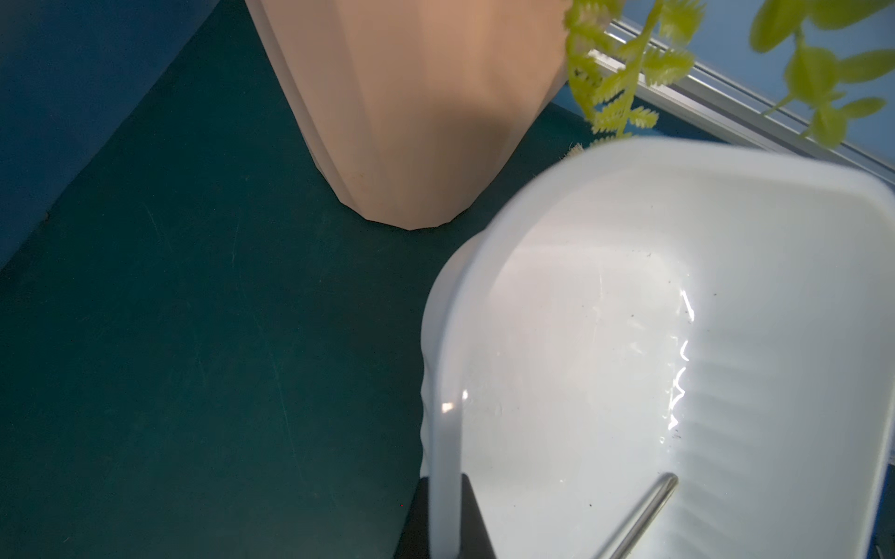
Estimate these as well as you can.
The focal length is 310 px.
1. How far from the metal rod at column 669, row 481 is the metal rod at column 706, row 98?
31.0 centimeters.
